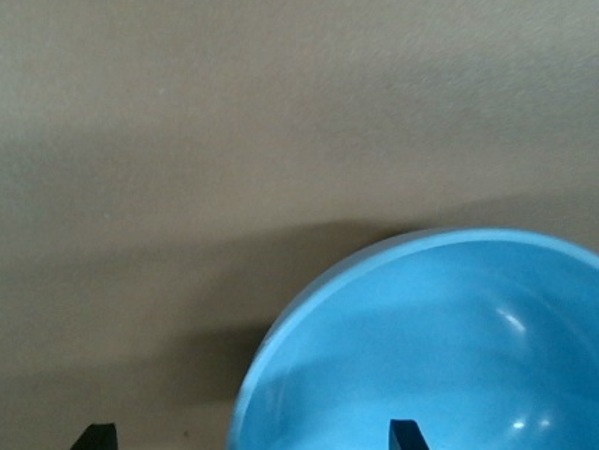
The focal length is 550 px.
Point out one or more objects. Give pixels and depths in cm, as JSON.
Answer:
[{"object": "blue bowl", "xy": [467, 397], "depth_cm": 19.3}]

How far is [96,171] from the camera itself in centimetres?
17.7

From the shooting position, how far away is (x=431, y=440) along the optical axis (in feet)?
0.640

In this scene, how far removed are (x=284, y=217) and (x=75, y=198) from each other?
7.0cm

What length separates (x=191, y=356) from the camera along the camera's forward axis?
0.194 m

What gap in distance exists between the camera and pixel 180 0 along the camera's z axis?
0.553 ft

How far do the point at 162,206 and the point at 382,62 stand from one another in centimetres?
8.7

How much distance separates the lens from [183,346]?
19.3cm

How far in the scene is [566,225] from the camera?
0.658 ft

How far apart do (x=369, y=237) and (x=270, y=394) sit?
0.209ft

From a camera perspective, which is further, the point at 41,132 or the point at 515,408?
the point at 515,408

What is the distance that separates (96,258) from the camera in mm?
183

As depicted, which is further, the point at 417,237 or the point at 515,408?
the point at 515,408

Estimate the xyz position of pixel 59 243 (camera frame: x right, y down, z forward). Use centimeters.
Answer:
(-8.1, 0.6, 18.0)

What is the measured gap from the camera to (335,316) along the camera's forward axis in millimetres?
183

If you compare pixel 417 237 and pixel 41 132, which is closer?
pixel 417 237

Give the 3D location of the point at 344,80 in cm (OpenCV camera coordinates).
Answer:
(1.5, -4.7, 18.0)

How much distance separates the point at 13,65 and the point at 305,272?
0.116 m
